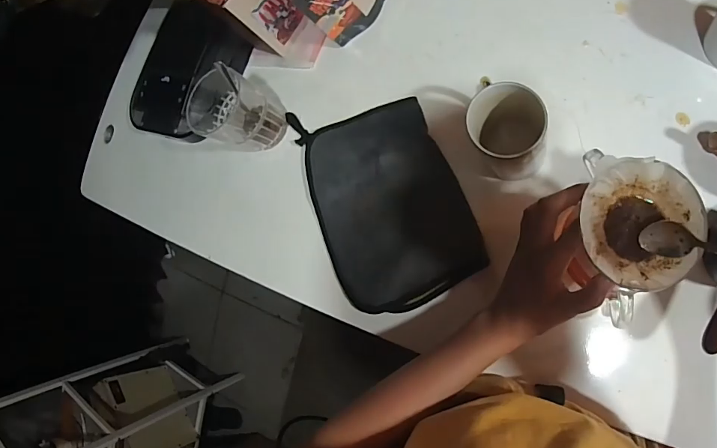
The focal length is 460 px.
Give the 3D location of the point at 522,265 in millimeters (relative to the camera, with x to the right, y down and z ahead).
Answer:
(147, 36, 394)

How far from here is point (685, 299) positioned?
1.248 feet

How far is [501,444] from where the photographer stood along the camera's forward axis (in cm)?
30.3

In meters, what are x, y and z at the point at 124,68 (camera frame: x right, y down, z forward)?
(-0.460, -0.304, 0.764)

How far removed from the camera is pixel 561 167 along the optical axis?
450mm

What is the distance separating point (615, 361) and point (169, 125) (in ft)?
2.159

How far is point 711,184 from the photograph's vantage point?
386 millimetres

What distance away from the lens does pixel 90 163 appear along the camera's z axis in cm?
78.9

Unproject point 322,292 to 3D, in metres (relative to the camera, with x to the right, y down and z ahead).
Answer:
(-0.043, 0.078, 0.534)

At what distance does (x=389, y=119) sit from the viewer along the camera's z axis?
0.533m

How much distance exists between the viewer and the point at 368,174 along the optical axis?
0.532 meters

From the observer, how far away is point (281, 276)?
0.562 m

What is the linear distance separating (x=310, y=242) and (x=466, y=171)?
0.651 feet

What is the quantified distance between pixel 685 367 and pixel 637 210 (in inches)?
8.46

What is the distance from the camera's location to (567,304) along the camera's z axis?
34.7 cm
